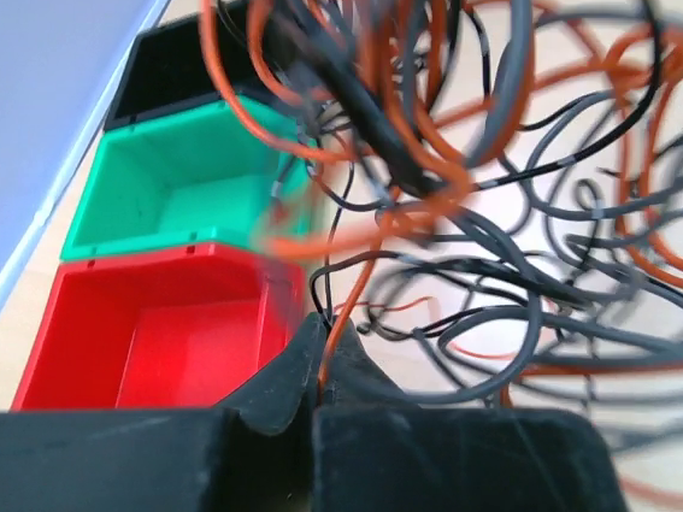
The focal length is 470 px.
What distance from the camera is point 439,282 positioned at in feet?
1.046

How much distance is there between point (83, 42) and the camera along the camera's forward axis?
0.567 metres

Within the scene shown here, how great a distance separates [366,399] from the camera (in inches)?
3.15

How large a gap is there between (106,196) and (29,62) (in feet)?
0.830

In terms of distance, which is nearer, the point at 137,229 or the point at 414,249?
the point at 414,249

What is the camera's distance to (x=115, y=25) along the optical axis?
1.970 feet

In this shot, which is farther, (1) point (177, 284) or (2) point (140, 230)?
(2) point (140, 230)

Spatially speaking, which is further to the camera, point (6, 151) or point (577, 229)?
point (6, 151)

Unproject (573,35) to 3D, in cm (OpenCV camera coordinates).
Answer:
(18.0, -17.0, 36.3)

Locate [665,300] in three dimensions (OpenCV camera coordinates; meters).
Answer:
(0.184, 0.025, 0.261)

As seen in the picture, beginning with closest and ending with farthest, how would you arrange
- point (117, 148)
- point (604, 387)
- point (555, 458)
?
1. point (555, 458)
2. point (604, 387)
3. point (117, 148)

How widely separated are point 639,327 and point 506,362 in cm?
7.5

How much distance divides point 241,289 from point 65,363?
0.134 meters

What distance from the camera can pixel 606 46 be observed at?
34.7cm

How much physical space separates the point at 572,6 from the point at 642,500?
35.3cm

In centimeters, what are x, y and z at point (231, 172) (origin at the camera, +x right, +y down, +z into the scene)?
(-9.8, -7.4, 42.6)

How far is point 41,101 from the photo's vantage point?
53.3cm

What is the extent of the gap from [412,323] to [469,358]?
1.72 inches

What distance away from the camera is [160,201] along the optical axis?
445 millimetres

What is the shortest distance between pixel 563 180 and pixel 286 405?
287 millimetres

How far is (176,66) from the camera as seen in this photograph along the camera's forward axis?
472 millimetres

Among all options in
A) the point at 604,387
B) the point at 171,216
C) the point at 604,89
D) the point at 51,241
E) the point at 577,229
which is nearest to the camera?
the point at 604,387

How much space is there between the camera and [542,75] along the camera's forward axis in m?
0.350
